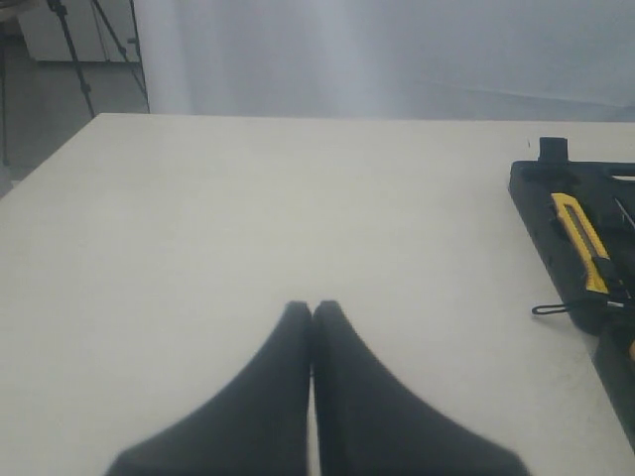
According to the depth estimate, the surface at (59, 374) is 32.7 cm from the camera.
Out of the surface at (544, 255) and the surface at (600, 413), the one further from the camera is the surface at (544, 255).
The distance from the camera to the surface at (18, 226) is 46.9 cm.
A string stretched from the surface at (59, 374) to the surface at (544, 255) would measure 37.0 cm.
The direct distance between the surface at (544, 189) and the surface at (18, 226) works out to 49.6 cm.
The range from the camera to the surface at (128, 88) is 299.0 cm.
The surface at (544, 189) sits 45.7 cm from the camera.
